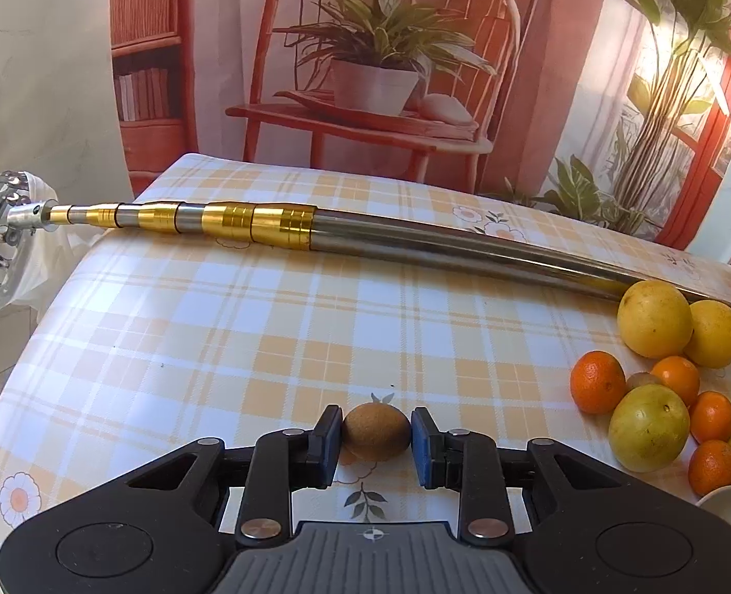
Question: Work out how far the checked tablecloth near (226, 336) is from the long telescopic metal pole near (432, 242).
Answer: 5.5 inches.

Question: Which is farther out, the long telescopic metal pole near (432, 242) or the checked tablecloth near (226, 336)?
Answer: The long telescopic metal pole.

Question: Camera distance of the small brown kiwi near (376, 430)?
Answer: 5.3 inches.

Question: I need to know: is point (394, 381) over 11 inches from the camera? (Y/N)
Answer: N.

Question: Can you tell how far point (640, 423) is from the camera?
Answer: 5.6 inches.

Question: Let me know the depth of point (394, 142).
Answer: 24.4 inches.

